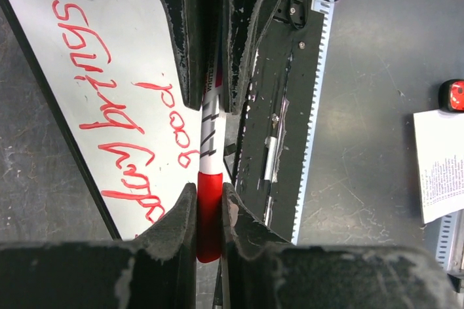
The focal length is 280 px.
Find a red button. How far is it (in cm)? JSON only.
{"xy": [459, 94], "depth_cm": 54.2}
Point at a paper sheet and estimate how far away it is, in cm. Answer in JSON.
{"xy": [445, 162], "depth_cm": 56.0}
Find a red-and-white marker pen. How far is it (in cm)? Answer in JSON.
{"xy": [208, 140], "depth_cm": 11.5}
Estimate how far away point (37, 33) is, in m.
0.220
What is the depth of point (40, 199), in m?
0.363
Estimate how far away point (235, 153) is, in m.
0.440
